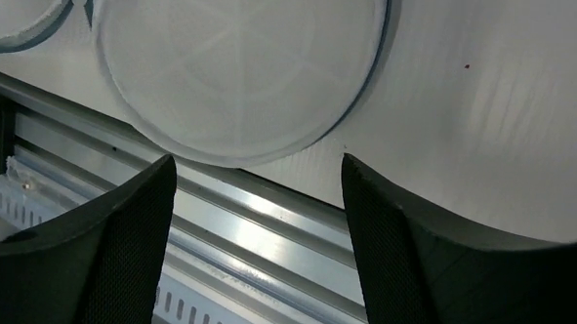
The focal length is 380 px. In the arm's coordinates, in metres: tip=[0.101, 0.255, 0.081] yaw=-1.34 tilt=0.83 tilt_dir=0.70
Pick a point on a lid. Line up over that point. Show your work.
Lid: pixel (241, 11)
Spot straight below the gripper: (316, 129)
Gap right in the image ≈ -0.046 m
Gap up in the image ≈ 0.066 m
Image right, in the arm's axes = (cos(yaw), sin(yaw)) = (cos(-1.34), sin(-1.34)) = (0.229, -0.973)
Image up, in the arm's axes = (-sin(yaw), cos(yaw)) = (0.973, 0.229)
Move = gap right × image right + gap up × image up = -0.046 × (0.229, -0.973) + 0.066 × (0.973, 0.229) = (0.054, 0.060) m
Goal = tip + move = (0.101, 0.255) + (0.054, 0.060) = (0.155, 0.315) m
Distance to move = √(0.054² + 0.060²) = 0.081 m
Already lined up (within 0.02 m)? 0.081 ≥ 0.02, so no
